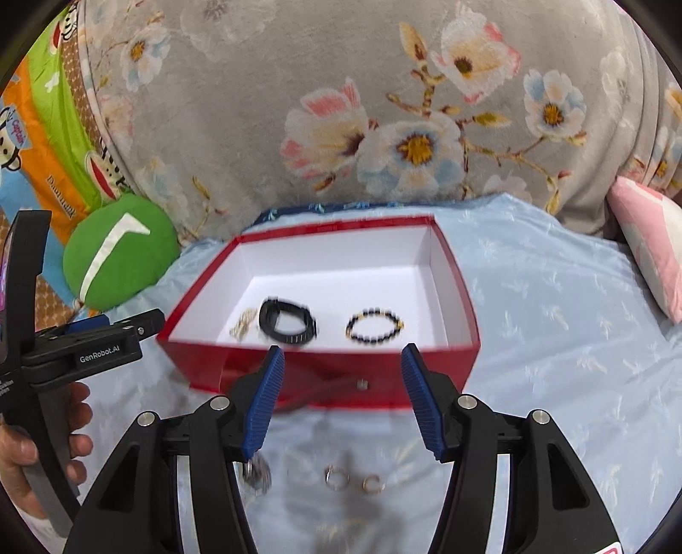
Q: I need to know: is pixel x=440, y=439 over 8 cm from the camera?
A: No
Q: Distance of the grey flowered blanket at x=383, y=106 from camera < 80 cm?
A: Yes
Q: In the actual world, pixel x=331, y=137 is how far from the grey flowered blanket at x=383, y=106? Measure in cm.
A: roughly 11.4 cm
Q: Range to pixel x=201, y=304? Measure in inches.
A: 12.9 in or so.
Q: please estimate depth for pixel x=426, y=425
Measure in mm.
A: The depth is 75 mm.
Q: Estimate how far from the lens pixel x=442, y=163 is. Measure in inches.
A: About 17.8 in from the camera.
